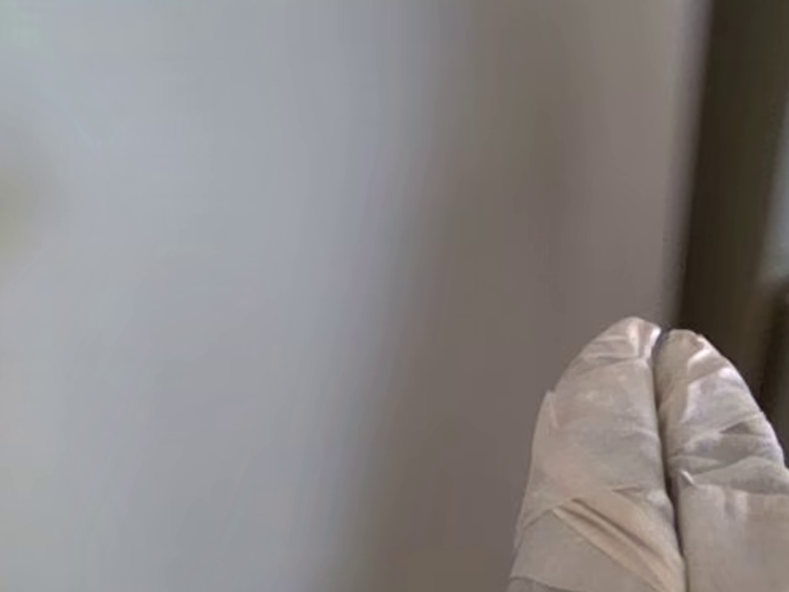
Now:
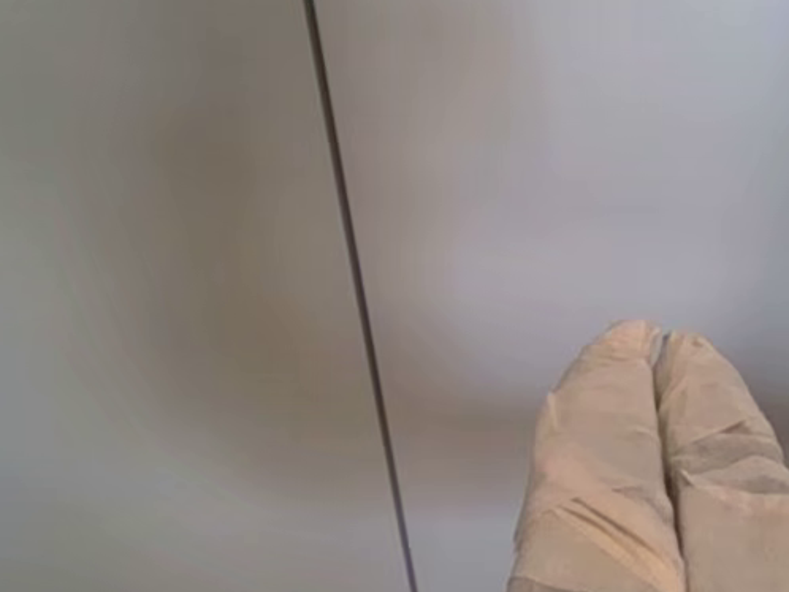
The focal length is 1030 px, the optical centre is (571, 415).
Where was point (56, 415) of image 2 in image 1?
out of view
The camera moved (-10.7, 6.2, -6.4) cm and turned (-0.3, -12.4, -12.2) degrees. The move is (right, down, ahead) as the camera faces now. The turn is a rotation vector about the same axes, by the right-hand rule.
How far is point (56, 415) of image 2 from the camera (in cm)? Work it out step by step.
In image 1: out of view, so can't triangulate
Depth ≈ 58.4 cm
